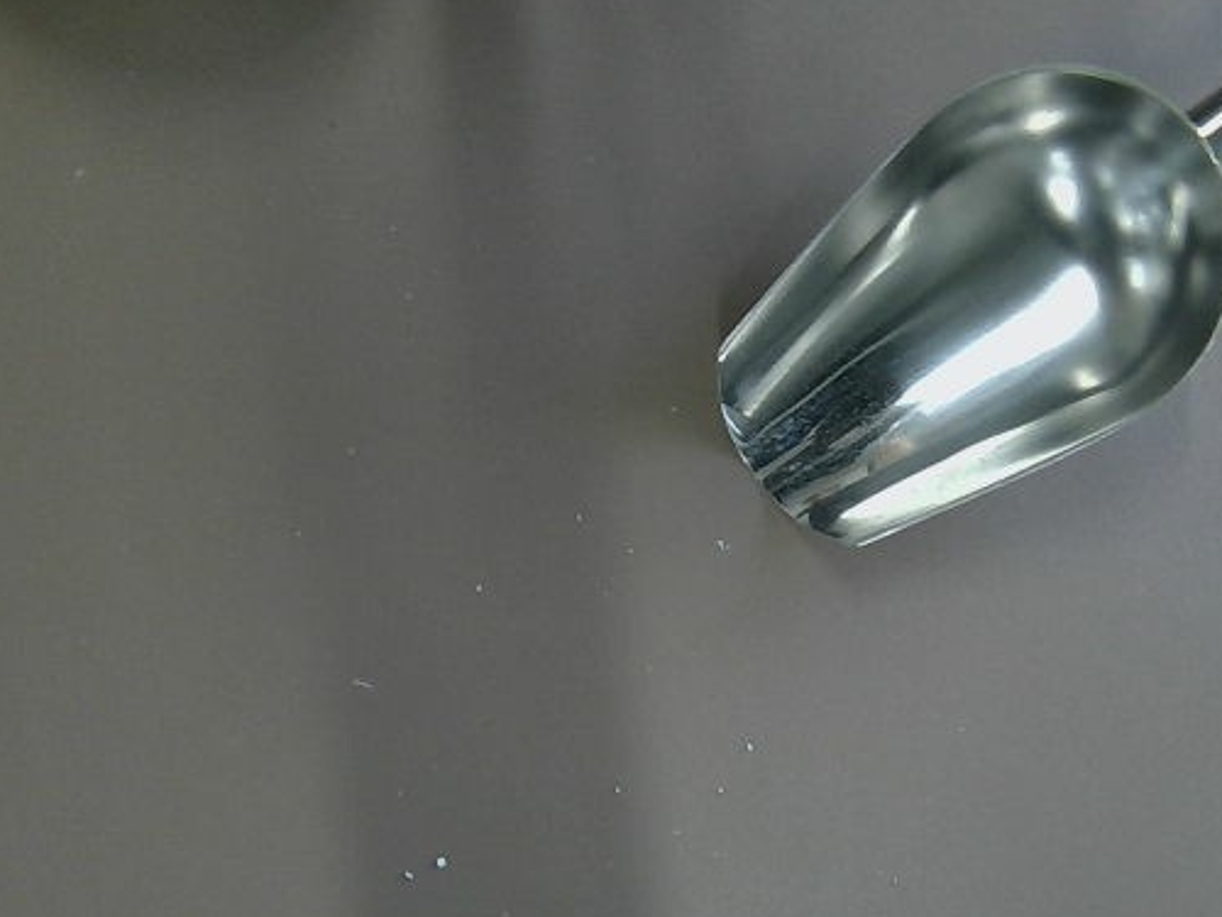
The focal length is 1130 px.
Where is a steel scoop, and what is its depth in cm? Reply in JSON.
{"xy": [988, 304], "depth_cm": 31.2}
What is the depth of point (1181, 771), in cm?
34.7
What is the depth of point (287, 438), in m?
0.344
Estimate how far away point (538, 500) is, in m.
0.344
